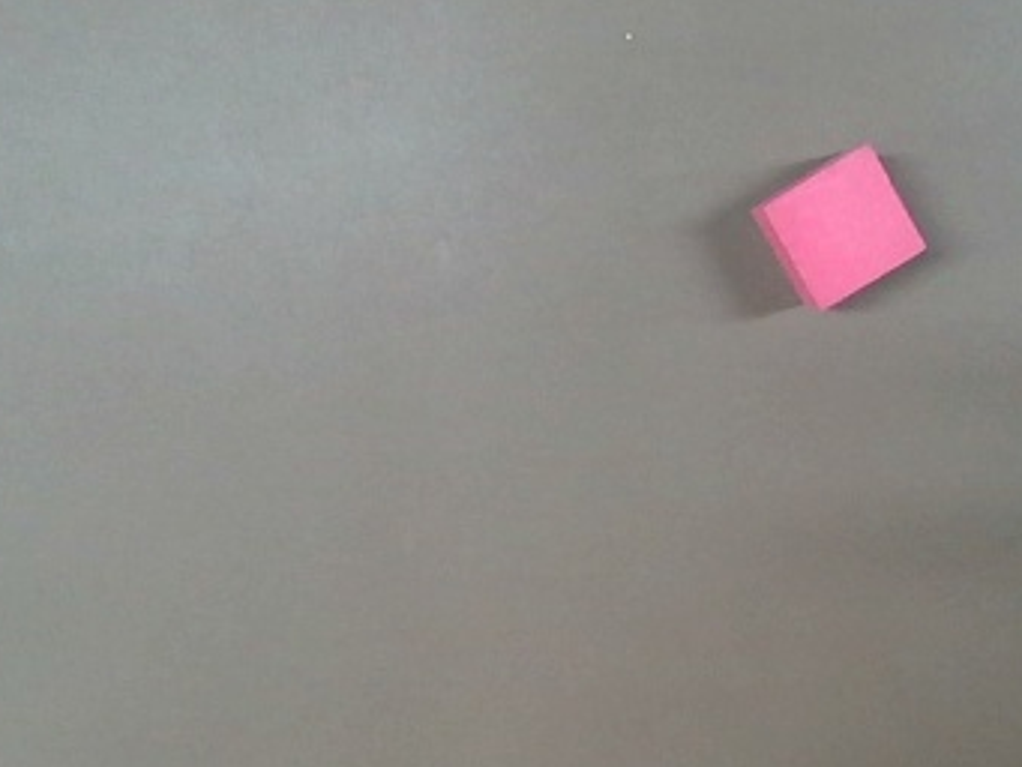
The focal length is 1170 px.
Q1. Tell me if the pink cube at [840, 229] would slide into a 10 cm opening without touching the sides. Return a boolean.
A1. True

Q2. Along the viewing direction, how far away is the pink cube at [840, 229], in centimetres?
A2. Approx. 56.4 cm.

